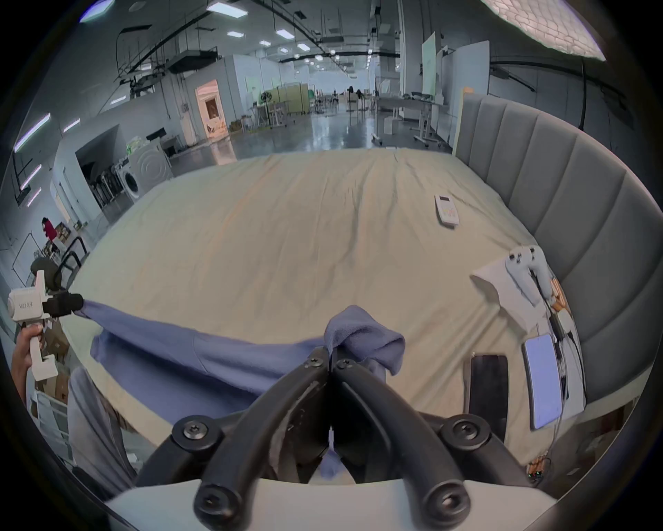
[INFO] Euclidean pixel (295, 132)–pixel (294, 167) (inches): 140
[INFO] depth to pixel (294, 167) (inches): 26
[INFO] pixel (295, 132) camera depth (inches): 130
